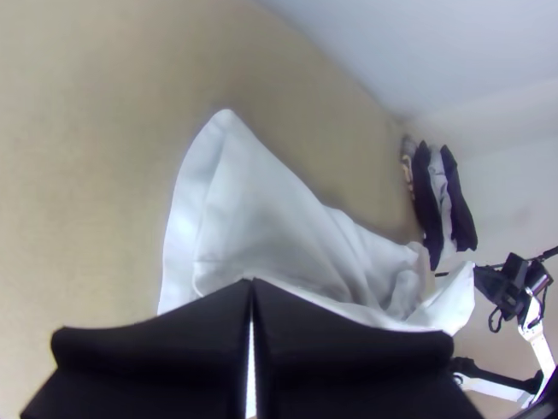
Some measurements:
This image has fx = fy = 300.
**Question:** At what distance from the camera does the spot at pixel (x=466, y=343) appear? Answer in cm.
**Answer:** Roughly 123.9 centimeters.

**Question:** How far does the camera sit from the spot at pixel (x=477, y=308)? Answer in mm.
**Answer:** That's 1209 millimeters.

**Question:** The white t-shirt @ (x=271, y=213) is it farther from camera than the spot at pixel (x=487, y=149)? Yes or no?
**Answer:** No

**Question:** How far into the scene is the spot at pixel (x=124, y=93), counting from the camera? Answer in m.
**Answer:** Close to 0.163 meters.

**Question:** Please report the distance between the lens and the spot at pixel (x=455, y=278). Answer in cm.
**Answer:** 38.0 centimeters or so.

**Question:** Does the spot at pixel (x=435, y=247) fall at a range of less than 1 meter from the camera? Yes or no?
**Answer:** Yes

